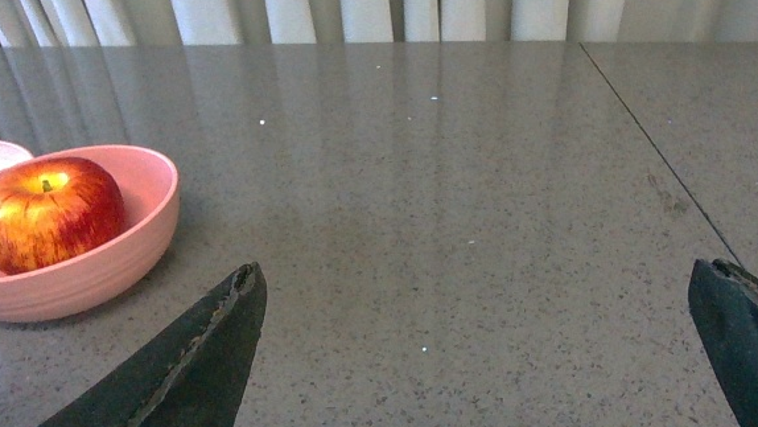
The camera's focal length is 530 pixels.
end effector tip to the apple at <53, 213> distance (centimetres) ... 27.5
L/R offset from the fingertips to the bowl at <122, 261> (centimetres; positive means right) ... -16.6
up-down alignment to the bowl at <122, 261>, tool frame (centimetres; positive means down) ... 11.7
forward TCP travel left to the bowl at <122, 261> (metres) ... 0.135
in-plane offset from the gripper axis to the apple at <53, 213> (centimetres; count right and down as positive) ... [-20.7, 9.9]
